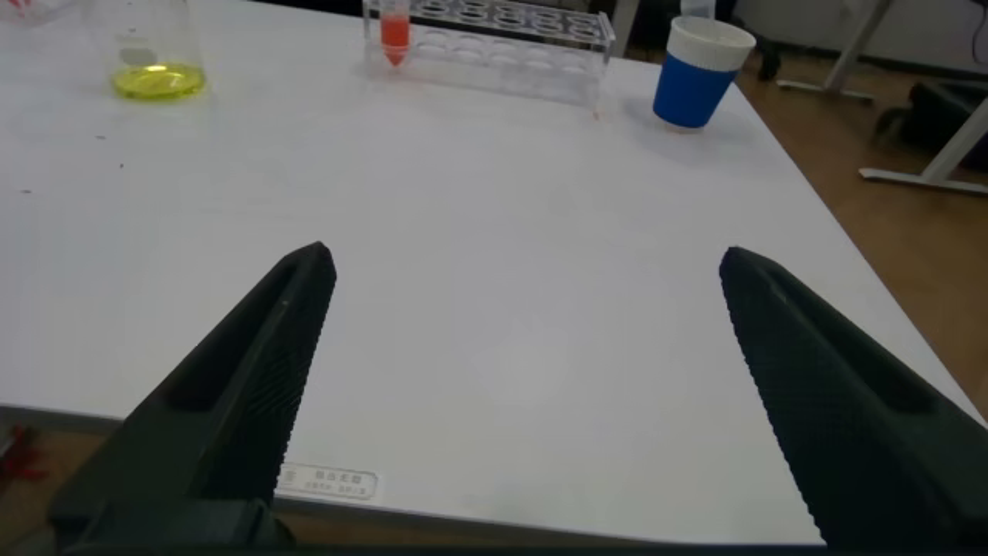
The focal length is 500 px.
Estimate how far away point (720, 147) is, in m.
0.492
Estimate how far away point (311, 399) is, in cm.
24.1
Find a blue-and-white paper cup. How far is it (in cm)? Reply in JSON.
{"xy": [707, 48], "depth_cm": 43.7}
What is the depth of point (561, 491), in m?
0.224
